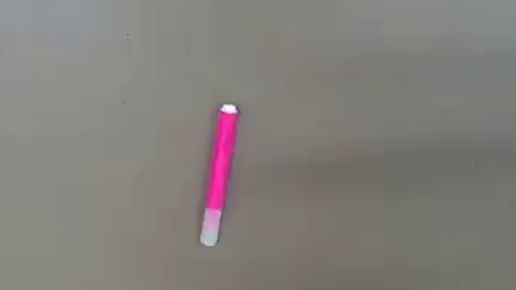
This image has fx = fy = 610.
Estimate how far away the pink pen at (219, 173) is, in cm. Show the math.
Actual span ≈ 13.5 cm
Endpoints: (208, 246), (231, 104)
Span in pixels = sqrt((231 - 208)^2 + (246 - 104)^2) = 144 px
Distance = focal length * actual span / span in pixels = 610 * 13.5 / 144 = 57.2 cm
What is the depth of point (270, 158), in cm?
56.9
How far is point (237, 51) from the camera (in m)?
0.551
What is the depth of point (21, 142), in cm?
56.2
